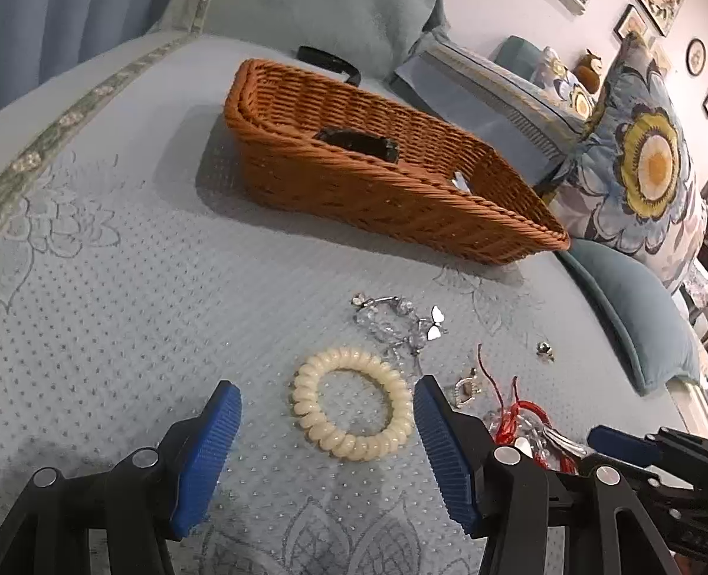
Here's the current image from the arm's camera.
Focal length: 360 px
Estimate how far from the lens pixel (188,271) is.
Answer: 16.5 cm
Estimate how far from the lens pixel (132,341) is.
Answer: 12.7 cm
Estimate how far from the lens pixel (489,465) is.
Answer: 7.3 cm
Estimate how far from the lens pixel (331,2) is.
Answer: 83.5 cm
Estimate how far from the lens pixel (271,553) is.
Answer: 9.6 cm
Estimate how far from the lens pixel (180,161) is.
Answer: 22.8 cm
